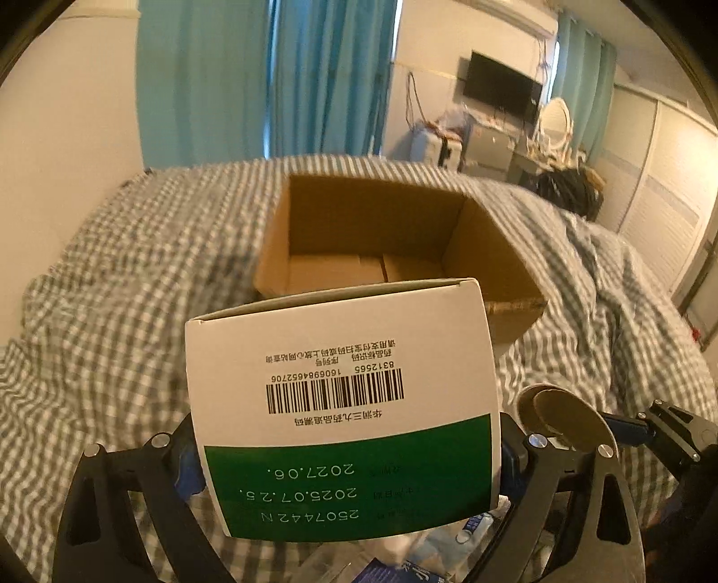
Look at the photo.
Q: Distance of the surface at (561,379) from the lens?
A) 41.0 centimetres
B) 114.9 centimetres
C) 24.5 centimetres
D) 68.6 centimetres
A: C)
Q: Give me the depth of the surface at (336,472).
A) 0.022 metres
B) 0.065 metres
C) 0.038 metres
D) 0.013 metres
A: B)
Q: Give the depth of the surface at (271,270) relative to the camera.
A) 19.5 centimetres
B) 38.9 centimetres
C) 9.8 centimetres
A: A)
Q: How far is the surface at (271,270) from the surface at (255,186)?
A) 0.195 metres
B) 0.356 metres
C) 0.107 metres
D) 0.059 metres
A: B)
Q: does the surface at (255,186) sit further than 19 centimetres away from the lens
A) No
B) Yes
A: B)
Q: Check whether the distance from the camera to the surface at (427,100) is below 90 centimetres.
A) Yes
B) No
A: B)
